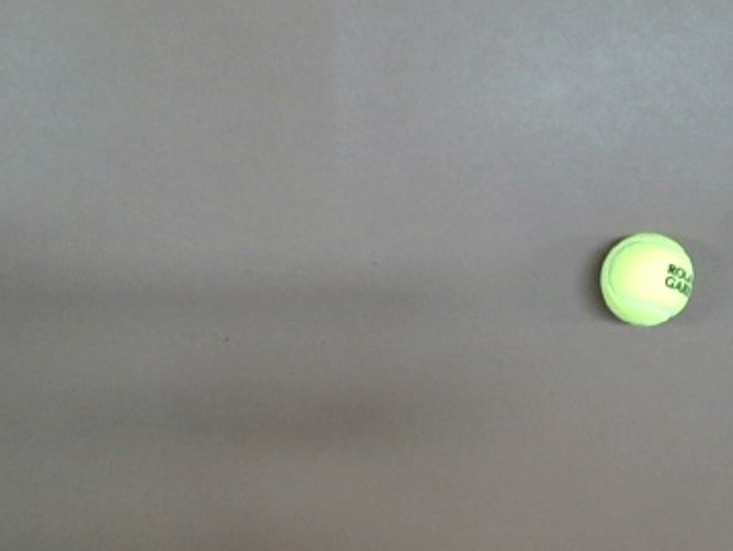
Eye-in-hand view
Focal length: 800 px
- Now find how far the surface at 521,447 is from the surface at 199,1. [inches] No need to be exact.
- 17 inches
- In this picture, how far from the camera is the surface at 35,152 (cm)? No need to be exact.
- 66 centimeters
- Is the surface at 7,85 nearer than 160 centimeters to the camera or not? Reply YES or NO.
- YES
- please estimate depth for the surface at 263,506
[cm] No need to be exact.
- 68 centimeters
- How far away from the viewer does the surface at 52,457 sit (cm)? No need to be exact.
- 70 centimeters
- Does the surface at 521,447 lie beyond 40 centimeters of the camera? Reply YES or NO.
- YES
